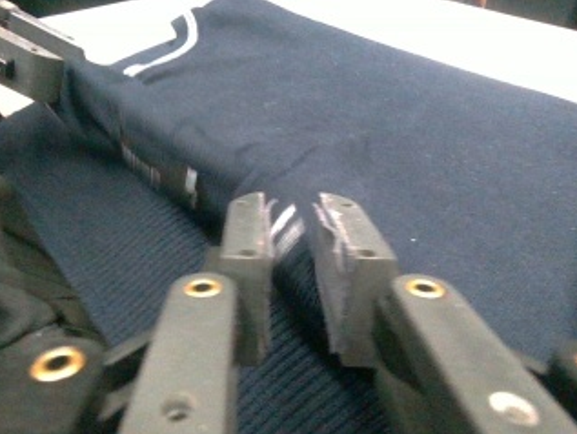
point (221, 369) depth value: 5 centimetres.
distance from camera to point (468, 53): 40 centimetres.
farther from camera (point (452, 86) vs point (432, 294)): Point (452, 86).
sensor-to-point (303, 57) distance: 36 centimetres.
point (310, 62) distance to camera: 36 centimetres.
